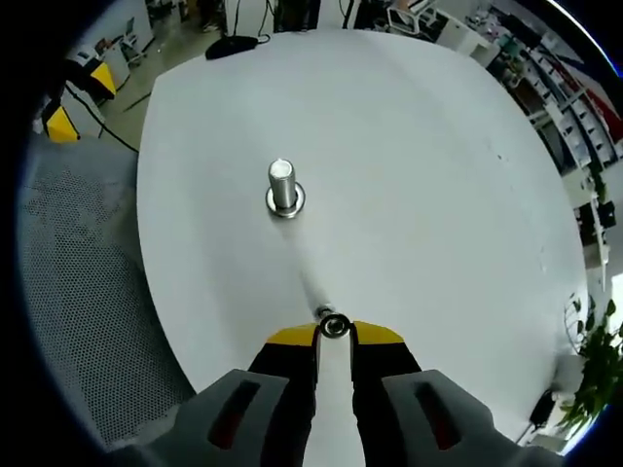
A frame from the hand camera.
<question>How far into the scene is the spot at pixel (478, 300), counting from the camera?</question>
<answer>204 millimeters</answer>
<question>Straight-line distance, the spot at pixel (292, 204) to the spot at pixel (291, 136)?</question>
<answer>98 millimeters</answer>
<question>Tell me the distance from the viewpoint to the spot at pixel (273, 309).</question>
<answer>174 millimeters</answer>
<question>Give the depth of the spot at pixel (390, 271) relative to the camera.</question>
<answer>197 millimeters</answer>
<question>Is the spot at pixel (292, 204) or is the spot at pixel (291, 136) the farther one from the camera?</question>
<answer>the spot at pixel (291, 136)</answer>
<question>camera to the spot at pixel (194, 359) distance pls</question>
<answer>148 millimeters</answer>
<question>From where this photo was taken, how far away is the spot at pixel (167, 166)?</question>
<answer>193 millimeters</answer>
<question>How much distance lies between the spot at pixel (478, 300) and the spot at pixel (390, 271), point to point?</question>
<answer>141 millimeters</answer>
